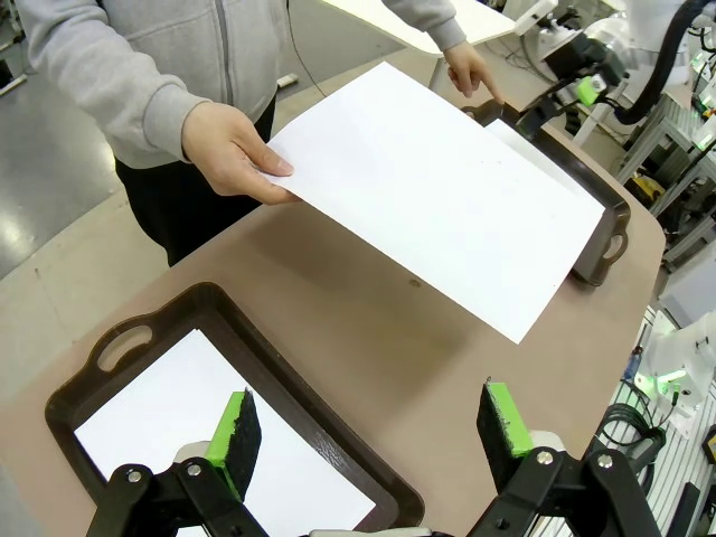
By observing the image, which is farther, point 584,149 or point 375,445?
point 584,149

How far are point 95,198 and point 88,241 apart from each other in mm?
226

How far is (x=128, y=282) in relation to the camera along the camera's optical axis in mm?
1401

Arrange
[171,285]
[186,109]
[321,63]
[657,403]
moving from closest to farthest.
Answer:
1. [186,109]
2. [171,285]
3. [657,403]
4. [321,63]

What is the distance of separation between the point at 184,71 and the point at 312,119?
21.8 cm

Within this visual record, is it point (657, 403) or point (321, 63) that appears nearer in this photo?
point (657, 403)

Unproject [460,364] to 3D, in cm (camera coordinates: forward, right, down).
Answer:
(51.5, 14.0, 12.4)

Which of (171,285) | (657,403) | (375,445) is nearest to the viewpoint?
(375,445)

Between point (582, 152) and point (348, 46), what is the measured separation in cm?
202.7

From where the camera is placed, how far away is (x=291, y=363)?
0.48 metres

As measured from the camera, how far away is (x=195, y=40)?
44.0 centimetres

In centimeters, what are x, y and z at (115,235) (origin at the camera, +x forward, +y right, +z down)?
(148.6, -99.7, -14.7)

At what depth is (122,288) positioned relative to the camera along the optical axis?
138.4 cm

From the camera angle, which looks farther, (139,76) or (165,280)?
(165,280)

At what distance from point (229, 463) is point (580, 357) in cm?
59.8

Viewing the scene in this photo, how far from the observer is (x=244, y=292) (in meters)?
0.51

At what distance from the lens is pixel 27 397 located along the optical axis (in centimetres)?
38.1

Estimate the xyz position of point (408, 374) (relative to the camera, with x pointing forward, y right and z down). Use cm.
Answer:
(49.7, 6.9, 13.1)

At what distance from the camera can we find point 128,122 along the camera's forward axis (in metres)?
0.35

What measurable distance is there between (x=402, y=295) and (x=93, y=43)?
1.657ft

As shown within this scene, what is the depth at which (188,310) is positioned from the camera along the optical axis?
1.564ft

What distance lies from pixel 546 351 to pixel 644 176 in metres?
2.13

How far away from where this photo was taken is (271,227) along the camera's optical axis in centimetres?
56.8
